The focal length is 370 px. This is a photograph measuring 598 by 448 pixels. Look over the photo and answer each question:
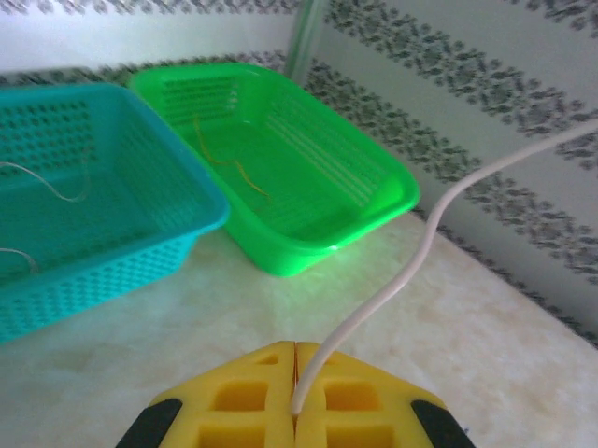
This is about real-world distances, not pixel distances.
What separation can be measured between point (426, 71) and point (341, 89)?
167mm

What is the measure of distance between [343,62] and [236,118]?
0.22m

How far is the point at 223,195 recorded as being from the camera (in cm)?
35.5

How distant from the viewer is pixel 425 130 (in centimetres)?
62.3

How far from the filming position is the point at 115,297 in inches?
14.39

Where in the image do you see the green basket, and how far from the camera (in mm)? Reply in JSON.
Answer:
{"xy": [374, 200], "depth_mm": 536}

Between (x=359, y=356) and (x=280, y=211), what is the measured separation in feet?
0.73

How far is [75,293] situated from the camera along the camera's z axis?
30.2cm

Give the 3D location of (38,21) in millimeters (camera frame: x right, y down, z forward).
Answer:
(-274, -223, 393)

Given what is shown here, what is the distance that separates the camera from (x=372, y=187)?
1.756 feet

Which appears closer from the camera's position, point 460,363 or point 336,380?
point 336,380

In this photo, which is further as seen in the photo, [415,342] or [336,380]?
[415,342]

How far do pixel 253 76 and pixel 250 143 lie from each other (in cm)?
11.0

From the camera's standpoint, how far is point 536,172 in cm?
53.8

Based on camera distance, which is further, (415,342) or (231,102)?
(231,102)

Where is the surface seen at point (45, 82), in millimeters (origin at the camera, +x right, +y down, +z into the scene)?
(-296, -173, 435)

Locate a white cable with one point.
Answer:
(392,285)

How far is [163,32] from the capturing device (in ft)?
1.65

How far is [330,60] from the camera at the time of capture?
68.9 cm
